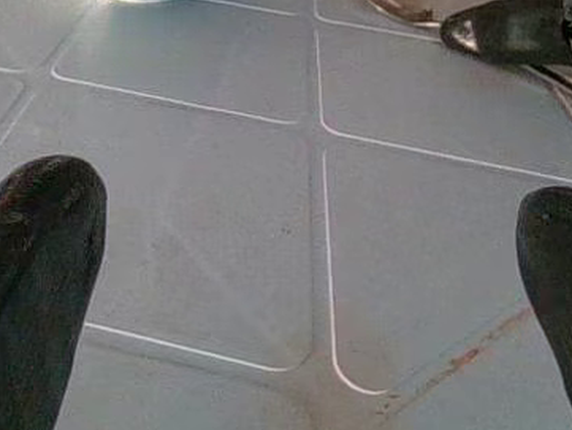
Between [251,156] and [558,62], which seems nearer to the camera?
[251,156]

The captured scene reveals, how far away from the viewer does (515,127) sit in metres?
0.252

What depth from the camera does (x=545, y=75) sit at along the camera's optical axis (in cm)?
28.7

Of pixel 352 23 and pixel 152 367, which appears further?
pixel 352 23

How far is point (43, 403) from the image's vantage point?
3.08 inches

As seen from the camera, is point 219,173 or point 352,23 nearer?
point 219,173

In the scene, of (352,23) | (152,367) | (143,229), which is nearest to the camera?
(152,367)

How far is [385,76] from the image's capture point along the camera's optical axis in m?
0.275

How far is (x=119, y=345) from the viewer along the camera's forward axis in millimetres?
152

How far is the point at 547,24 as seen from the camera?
0.853ft

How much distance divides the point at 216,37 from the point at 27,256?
23.3 centimetres

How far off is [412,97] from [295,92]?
0.161 ft

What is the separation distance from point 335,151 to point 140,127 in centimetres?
6.9

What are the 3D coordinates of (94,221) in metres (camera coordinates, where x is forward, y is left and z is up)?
(0.096, 0.029, -0.001)

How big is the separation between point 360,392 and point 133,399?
0.050 metres

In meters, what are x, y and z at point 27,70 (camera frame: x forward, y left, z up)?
(0.246, 0.102, 0.057)

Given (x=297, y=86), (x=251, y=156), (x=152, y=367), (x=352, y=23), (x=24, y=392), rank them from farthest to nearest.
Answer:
1. (x=352, y=23)
2. (x=297, y=86)
3. (x=251, y=156)
4. (x=152, y=367)
5. (x=24, y=392)

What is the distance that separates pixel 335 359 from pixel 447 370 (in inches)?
1.06

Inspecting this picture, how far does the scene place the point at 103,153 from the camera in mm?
209

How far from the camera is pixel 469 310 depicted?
0.569 feet

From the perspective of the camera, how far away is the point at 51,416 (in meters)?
0.082

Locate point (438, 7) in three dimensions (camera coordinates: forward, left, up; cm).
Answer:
(34.8, -8.4, 11.5)

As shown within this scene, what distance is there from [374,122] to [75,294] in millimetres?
174
